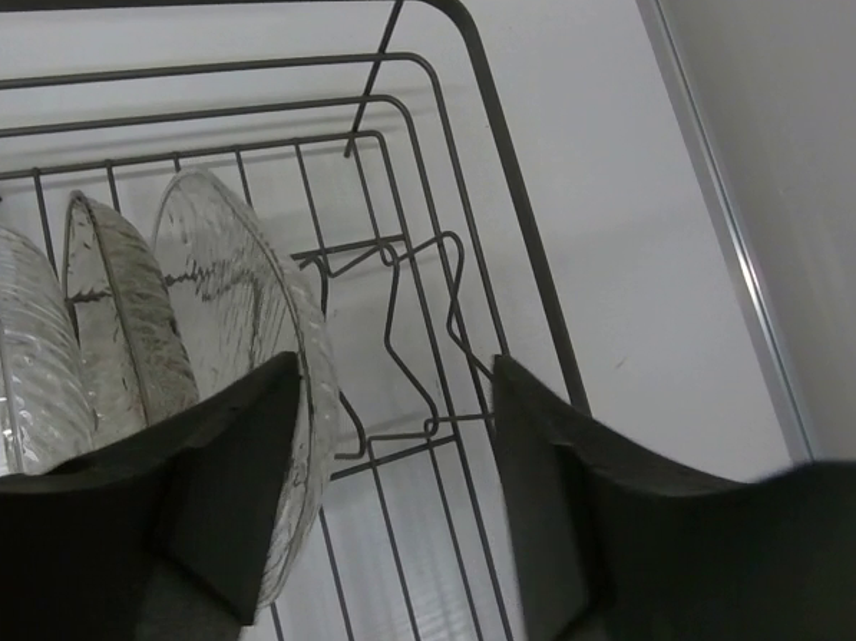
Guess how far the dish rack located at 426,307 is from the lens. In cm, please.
31.8 cm
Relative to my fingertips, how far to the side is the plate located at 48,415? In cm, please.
9.1 cm left
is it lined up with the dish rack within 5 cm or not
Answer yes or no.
no
